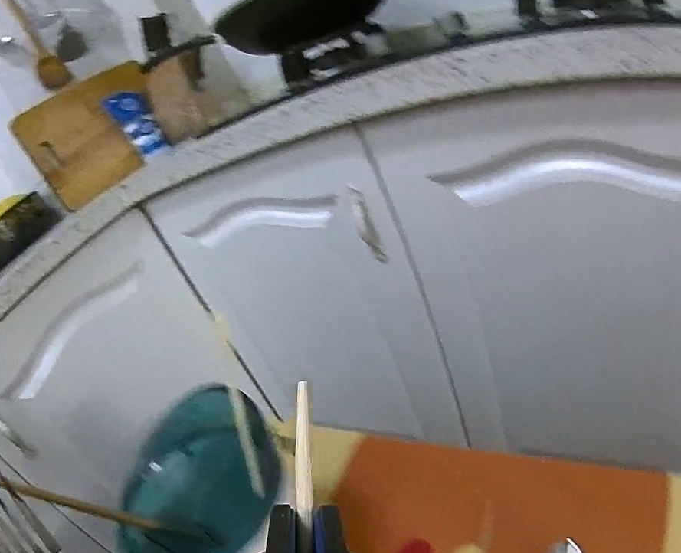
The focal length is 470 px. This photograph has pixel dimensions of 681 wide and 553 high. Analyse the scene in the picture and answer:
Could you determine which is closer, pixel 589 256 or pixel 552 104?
pixel 552 104

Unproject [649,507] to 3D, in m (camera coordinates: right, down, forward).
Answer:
(0.213, 0.135, 0.239)

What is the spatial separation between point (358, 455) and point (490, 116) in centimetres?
36.0

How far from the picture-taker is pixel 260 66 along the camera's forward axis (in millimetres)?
1171

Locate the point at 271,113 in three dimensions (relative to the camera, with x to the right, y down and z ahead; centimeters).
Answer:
(-7.7, -20.2, 55.0)

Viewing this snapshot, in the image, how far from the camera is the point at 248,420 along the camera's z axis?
10.25 inches

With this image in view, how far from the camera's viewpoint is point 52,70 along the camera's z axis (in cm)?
92.6

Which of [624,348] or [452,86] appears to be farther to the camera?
[624,348]

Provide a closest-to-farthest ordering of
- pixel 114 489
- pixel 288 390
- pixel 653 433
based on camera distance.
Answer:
pixel 653 433
pixel 114 489
pixel 288 390

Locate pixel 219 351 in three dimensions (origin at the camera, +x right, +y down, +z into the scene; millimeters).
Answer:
(-243, 147, 921)

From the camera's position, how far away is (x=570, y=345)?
56.4 cm

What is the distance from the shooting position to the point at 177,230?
2.610 ft

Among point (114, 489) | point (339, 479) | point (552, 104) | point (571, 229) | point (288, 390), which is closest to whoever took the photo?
point (339, 479)

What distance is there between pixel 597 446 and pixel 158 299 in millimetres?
788

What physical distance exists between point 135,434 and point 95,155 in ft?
2.176

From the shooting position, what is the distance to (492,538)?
0.887 ft

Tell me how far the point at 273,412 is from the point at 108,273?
1.647 ft

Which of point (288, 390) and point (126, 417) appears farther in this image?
point (288, 390)

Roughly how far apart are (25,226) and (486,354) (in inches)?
37.55

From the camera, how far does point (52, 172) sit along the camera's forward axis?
90.7 centimetres

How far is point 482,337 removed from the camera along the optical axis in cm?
63.4

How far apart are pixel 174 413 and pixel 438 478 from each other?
20.2cm

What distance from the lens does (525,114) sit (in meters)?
0.437
